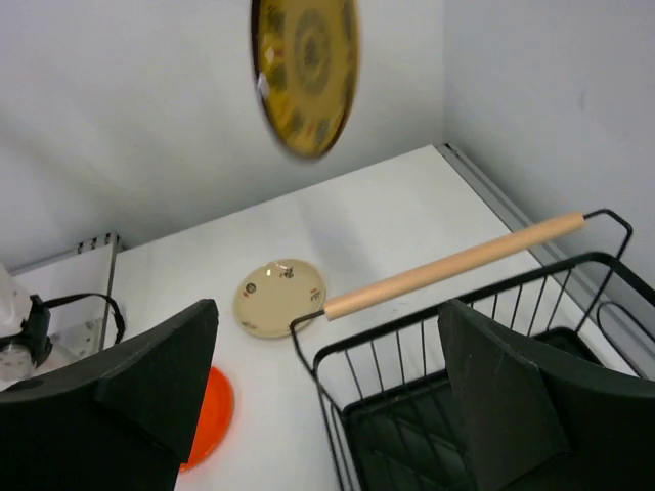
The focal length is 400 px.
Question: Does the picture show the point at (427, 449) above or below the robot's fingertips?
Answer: below

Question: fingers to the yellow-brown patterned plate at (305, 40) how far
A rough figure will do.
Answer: 21 cm

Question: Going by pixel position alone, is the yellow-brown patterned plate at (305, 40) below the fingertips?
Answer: no

